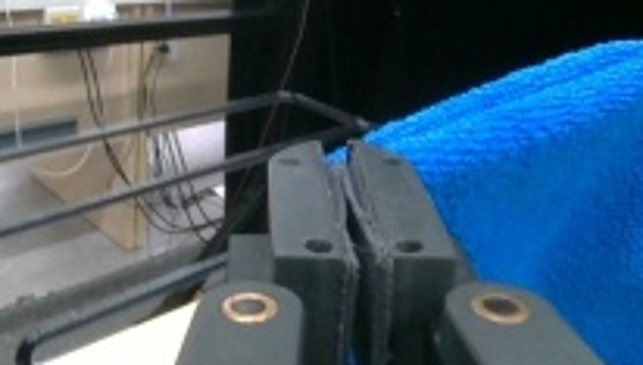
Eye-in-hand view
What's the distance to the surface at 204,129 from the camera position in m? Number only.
1.89
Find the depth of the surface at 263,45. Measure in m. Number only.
1.45
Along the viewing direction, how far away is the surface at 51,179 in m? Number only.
2.01
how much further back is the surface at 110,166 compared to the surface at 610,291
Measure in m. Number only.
1.51
